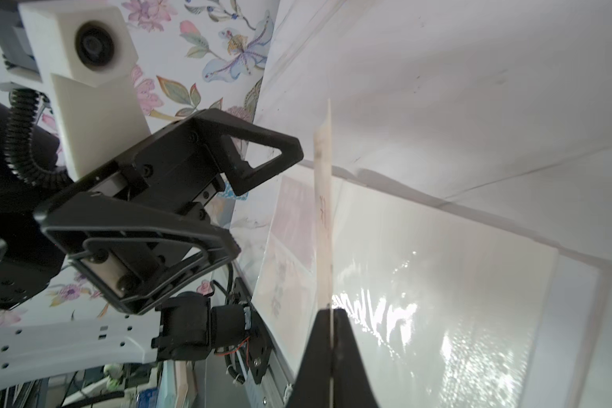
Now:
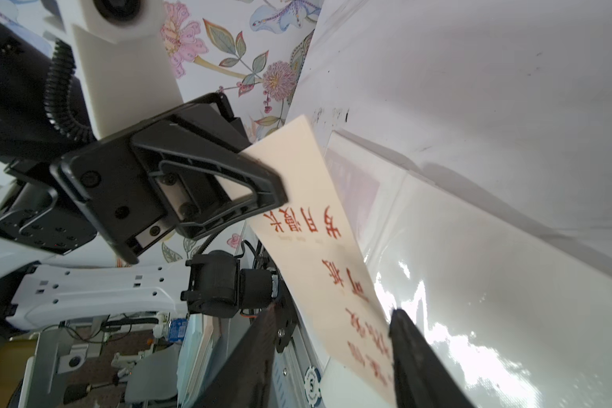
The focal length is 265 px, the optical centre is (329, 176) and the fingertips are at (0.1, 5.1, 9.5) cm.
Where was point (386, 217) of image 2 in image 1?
[333, 223]
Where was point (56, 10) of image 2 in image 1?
[33, 64]
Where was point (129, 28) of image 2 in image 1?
[106, 72]
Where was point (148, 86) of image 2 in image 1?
[120, 123]
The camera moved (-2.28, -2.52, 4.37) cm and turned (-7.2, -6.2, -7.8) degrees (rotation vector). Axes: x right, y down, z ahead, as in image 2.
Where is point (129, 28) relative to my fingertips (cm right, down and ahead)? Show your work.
Same point in image 1: (106, 72)
Lens distortion: small, but non-square pixels can throw off triangulation
Depth by eye ~ 11.7 cm
Right of the camera ~ -8.9 cm
Down from the camera ~ -6.1 cm
Offset = (right, down, depth) - fingertips = (-8.9, -6.1, 11.7) - (0.1, 5.1, 9.5) = (-9.0, -11.2, 2.2) cm
If I closed now, would that point be between the fingertips? no
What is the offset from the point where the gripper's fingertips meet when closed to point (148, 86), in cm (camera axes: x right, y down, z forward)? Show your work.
Same point in image 1: (120, 123)
Lens distortion: small, but non-square pixels can throw off triangulation
Depth by eye ~ 13.8 cm
Right of the camera ~ -9.5 cm
Down from the camera ~ -4.4 cm
Offset = (right, down, depth) - fingertips = (-9.5, -4.4, 13.8) - (0.1, 5.1, 9.5) = (-9.6, -9.5, 4.3) cm
If I closed now, would that point be between the fingertips? no
